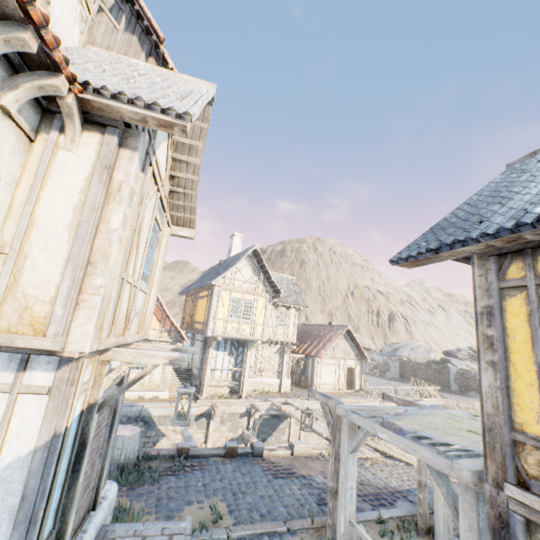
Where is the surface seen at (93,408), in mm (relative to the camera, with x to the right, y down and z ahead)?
(-2589, 2033, 3955)

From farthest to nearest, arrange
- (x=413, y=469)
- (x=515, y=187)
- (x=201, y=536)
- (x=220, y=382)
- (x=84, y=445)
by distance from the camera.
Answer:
(x=220, y=382) > (x=413, y=469) > (x=201, y=536) > (x=515, y=187) > (x=84, y=445)

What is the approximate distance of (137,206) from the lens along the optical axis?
13.0 feet

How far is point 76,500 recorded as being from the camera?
3.76 m

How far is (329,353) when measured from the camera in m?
24.9

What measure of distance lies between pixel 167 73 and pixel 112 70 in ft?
5.65

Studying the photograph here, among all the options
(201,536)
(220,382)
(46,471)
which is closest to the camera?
(46,471)

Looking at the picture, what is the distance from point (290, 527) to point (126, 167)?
834 cm

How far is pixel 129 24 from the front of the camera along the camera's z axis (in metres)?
6.60

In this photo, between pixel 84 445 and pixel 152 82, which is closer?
pixel 84 445

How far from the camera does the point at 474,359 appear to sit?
3834cm

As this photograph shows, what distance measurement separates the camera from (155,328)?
16.5m

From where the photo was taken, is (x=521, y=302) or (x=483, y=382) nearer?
(x=521, y=302)

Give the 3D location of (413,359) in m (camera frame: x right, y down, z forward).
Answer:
(21.44, 13.47, 40.47)

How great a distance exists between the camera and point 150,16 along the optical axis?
635 cm

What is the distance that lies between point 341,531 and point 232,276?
13500 mm

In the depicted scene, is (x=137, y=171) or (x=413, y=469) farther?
(x=413, y=469)

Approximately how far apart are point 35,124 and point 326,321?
7238cm

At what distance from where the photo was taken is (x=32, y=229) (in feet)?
10.4

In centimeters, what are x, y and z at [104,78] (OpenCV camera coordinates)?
(-240, -278, 391)

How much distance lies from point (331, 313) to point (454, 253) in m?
72.9

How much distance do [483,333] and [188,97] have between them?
5.82m

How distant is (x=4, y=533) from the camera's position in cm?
302
